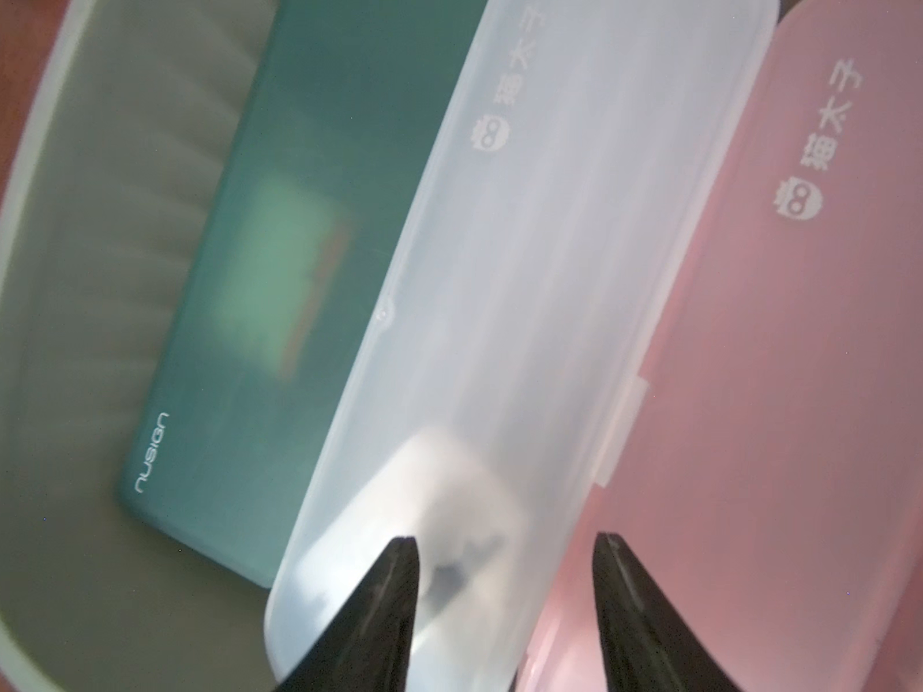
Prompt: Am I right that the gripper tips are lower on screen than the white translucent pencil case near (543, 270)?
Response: yes

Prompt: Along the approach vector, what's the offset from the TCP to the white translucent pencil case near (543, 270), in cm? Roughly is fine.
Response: 5

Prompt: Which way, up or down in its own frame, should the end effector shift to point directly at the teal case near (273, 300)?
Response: up

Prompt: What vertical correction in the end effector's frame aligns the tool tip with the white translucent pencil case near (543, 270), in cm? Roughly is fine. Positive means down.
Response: -6

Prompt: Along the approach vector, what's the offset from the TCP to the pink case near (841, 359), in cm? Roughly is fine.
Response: 3

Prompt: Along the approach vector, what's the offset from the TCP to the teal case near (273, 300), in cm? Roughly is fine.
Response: 6

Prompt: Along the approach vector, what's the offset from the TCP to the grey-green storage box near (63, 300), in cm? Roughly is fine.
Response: 5

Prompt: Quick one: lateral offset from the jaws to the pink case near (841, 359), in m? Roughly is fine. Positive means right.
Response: 0.08

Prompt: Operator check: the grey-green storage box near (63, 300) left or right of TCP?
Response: left

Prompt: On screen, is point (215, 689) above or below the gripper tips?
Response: below

